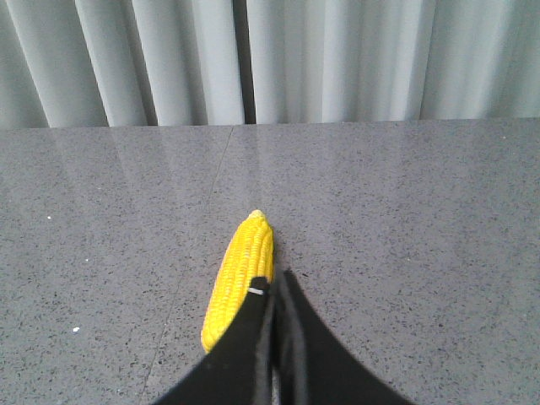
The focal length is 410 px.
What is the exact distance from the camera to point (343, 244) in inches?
17.56

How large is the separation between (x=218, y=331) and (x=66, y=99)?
0.59m

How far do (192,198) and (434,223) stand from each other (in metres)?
0.29

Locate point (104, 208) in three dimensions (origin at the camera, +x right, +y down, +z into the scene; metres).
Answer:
(-0.205, 0.020, 0.525)

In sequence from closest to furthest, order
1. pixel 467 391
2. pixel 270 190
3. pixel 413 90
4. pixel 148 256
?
pixel 467 391
pixel 148 256
pixel 270 190
pixel 413 90

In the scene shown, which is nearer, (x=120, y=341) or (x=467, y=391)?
(x=467, y=391)

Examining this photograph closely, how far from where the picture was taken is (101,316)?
0.38 m

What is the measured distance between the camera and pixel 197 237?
0.47 meters

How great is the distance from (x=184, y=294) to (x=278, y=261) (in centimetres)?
9.9

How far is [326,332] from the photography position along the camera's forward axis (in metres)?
0.08

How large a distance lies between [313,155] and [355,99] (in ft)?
0.53

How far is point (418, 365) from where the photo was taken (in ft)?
1.07

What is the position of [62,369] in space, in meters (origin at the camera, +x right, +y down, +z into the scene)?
(-0.164, 0.142, 0.336)

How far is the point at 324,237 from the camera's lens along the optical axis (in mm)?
457

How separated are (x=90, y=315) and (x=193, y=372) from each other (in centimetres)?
35.5

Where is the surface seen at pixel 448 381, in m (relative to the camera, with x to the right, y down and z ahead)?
(0.135, 0.141, 0.313)

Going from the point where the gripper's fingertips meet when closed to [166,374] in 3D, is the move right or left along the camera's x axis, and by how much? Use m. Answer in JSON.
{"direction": "left", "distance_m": 0.082}

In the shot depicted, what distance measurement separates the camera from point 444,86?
0.69 m

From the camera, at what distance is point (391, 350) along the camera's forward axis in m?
0.34

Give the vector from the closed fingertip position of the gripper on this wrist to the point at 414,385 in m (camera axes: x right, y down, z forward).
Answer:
(0.107, 0.111, 0.196)

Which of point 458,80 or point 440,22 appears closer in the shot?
point 440,22

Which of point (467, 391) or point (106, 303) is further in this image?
point (106, 303)

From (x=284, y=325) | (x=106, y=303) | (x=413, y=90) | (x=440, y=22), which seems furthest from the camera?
(x=413, y=90)

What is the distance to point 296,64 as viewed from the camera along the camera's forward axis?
0.68 m

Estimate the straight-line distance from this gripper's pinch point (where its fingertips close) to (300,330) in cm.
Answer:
3.4

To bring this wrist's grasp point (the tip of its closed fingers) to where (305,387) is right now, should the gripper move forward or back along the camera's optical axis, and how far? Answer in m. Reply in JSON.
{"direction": "back", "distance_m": 0.052}

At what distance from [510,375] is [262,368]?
32.3 cm
